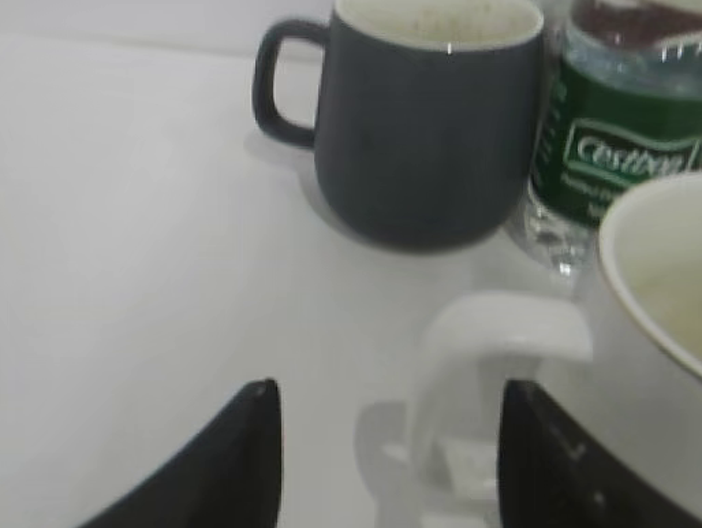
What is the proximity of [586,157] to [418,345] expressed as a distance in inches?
3.43

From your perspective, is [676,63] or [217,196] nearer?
[676,63]

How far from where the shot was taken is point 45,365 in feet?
0.704

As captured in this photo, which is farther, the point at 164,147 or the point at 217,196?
the point at 164,147

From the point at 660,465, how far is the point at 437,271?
5.82 inches

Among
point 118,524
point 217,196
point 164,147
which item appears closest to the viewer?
point 118,524

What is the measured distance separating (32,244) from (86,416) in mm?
93

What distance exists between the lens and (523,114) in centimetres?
24.3

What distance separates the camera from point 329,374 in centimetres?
21.6

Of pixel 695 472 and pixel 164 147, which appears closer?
pixel 695 472

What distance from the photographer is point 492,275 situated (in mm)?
259

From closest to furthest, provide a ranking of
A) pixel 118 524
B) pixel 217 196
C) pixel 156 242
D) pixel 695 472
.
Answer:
1. pixel 118 524
2. pixel 695 472
3. pixel 156 242
4. pixel 217 196

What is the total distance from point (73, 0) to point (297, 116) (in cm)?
17.5

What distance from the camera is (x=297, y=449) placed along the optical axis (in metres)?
0.192

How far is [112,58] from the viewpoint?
407mm

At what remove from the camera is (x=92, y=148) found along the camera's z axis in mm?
322

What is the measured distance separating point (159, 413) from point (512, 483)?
0.125m

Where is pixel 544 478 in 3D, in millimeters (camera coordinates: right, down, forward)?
(26, 29, 92)

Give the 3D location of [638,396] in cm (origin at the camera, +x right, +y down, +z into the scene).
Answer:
(5.0, 2.3, 11.8)

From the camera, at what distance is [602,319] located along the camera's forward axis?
126 millimetres

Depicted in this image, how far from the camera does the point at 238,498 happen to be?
92mm

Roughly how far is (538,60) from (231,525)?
0.202 metres

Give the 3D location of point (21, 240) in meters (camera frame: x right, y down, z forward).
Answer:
(-0.126, -0.009, 0.264)
